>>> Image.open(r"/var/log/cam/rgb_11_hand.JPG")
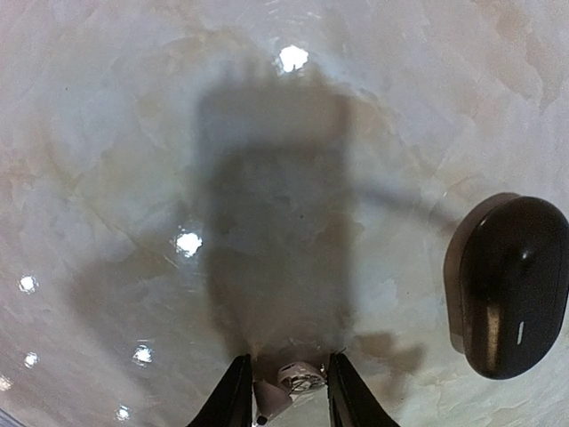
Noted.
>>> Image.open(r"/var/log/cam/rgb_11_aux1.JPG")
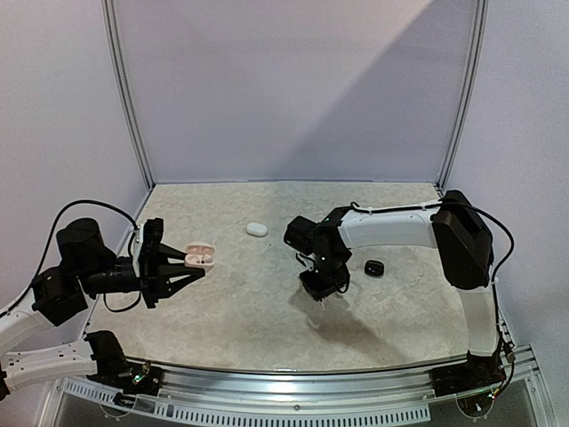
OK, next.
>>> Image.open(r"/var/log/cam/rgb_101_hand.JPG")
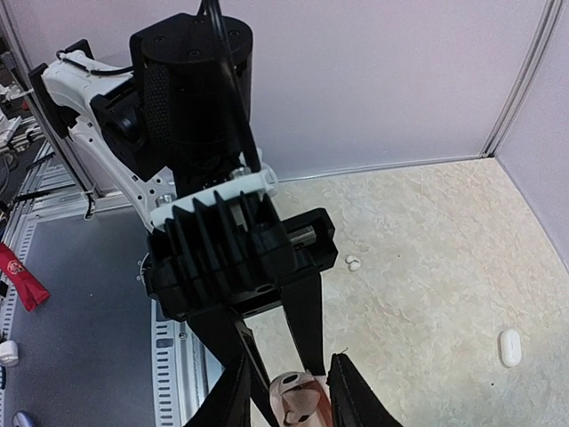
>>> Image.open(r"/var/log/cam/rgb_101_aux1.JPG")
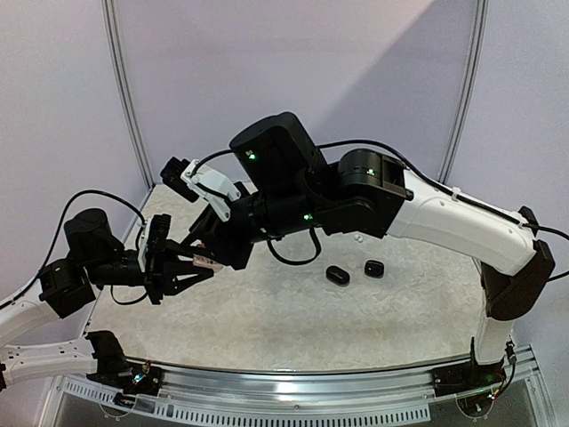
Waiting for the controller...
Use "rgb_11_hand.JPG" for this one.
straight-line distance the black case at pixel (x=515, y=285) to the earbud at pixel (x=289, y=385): 74 mm.
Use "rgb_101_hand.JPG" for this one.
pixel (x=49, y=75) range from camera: 257 mm.
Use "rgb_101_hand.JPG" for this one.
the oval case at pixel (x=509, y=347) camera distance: 370 mm.
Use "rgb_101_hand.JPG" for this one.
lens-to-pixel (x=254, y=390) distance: 125 mm.
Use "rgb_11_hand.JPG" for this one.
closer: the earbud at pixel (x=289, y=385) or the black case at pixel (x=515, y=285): The black case.
